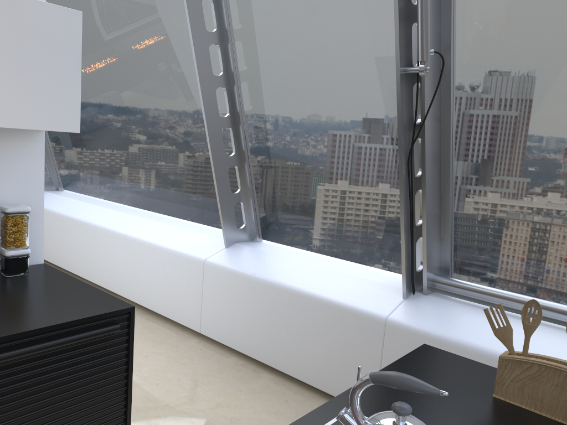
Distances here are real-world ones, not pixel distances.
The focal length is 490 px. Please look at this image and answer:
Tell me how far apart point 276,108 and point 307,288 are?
1261 millimetres

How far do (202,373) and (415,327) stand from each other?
1459mm

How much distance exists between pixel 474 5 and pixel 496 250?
129cm

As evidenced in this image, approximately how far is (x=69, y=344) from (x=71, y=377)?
139 mm

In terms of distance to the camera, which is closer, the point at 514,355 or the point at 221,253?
the point at 514,355

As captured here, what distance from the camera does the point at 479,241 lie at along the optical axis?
2.76 meters

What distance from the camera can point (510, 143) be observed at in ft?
8.14

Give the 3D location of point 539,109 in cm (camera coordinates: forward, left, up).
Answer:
(234, -122, 49)

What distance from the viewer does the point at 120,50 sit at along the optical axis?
4.40m

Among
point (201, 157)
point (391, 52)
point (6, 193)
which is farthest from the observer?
point (201, 157)

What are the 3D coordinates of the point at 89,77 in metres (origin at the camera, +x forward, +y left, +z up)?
(4.90, 1.93, 1.34)

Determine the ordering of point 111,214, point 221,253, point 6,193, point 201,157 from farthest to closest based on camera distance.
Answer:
1. point 111,214
2. point 201,157
3. point 221,253
4. point 6,193

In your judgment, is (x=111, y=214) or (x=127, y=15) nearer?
(x=127, y=15)

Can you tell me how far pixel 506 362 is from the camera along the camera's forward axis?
1.42 meters

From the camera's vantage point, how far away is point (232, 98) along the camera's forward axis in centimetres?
364

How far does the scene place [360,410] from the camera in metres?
1.08

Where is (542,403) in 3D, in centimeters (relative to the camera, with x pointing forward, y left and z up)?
(136, -72, -53)

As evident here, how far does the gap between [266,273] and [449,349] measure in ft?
4.39

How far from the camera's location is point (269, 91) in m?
3.41

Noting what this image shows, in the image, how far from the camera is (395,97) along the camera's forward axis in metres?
2.81

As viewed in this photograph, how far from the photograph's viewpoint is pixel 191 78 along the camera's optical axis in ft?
12.8

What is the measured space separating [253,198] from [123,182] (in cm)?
194

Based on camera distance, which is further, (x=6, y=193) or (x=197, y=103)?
(x=197, y=103)
